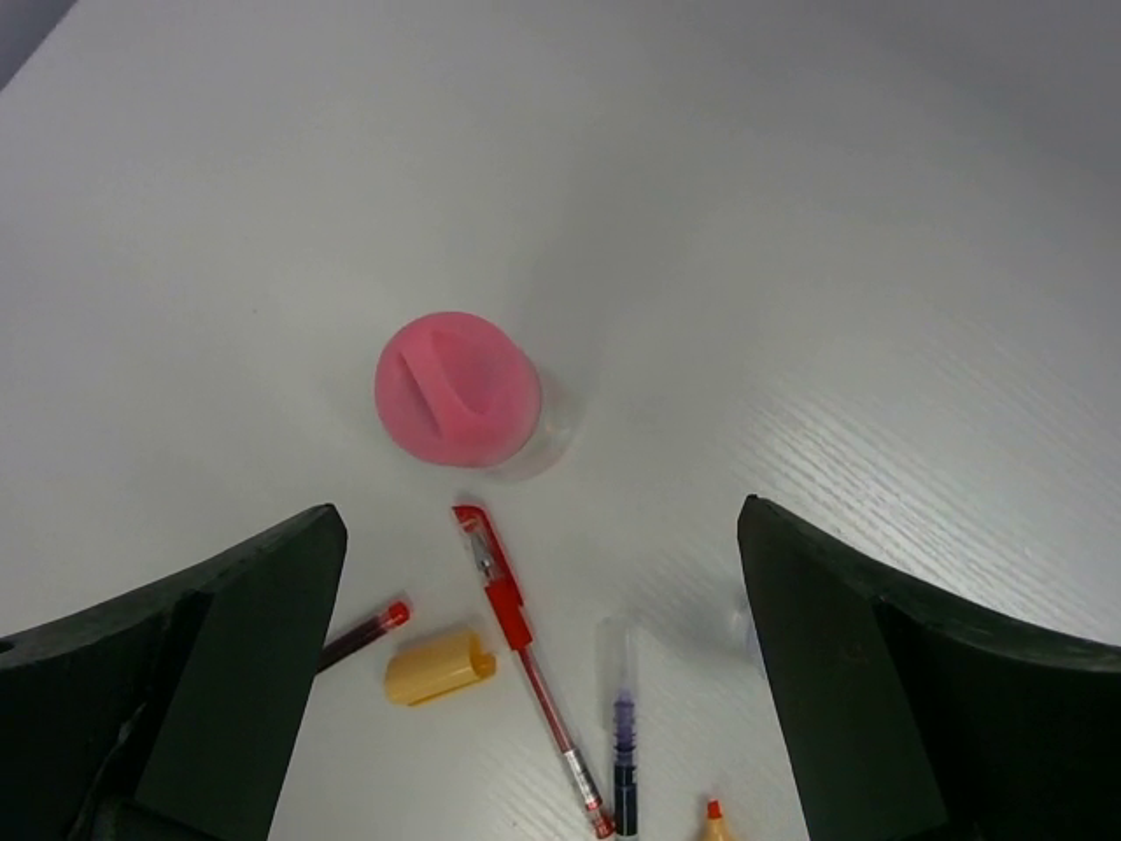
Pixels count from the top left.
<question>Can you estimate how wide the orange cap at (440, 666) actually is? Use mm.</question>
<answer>About 23 mm.</answer>
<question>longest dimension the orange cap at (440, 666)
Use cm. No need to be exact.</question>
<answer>4 cm end to end.</answer>
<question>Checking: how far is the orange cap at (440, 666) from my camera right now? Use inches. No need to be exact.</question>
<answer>About 11 in from the camera.</answer>
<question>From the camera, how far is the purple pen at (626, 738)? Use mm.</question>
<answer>About 283 mm.</answer>
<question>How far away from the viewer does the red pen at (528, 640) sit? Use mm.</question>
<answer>Depth: 290 mm.</answer>
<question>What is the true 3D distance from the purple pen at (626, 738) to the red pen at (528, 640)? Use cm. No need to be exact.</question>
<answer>About 6 cm.</answer>
